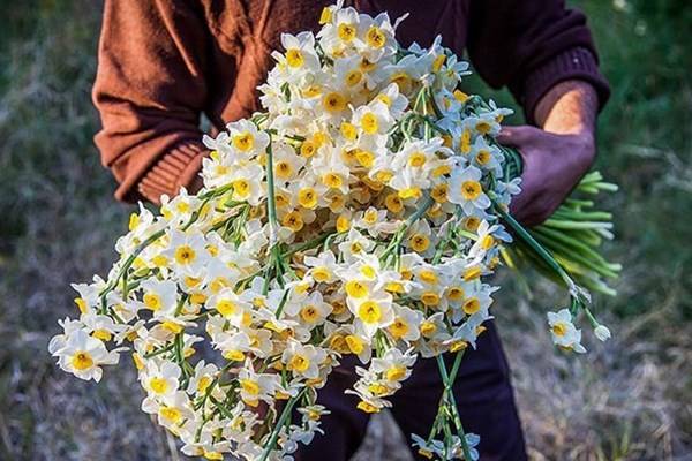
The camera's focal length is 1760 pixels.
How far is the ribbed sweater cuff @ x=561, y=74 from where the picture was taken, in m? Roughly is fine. 2.2 m
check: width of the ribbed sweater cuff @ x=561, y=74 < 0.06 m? No
